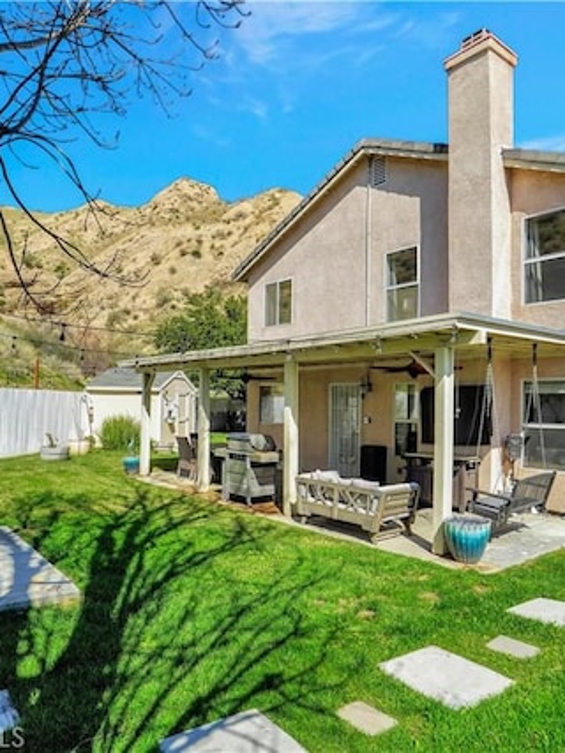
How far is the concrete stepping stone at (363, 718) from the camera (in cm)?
343.8
